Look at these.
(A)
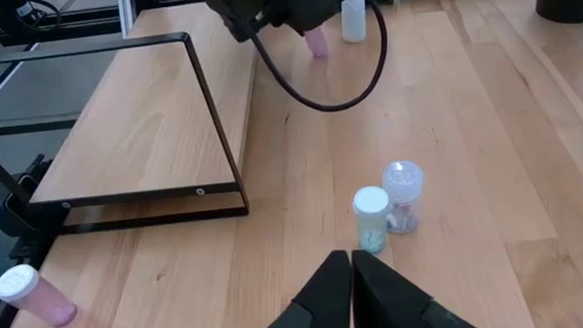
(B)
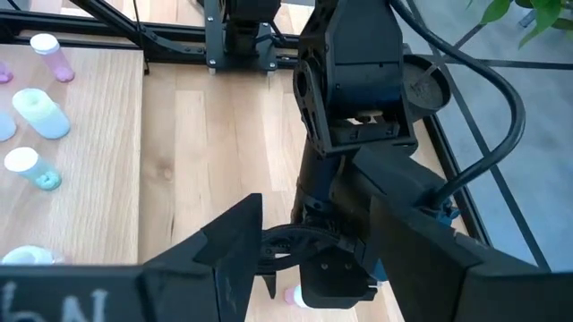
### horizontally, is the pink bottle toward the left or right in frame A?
Left.

